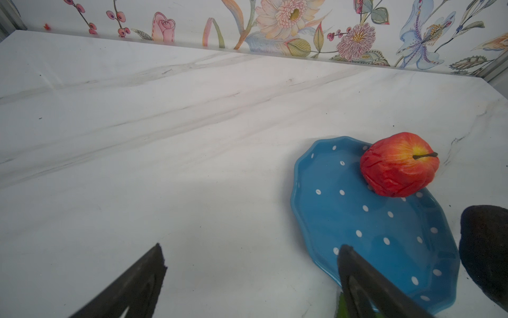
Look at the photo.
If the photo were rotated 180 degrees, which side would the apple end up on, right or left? Left
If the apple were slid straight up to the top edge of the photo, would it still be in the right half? Yes
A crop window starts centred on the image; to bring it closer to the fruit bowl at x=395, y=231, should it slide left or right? Right
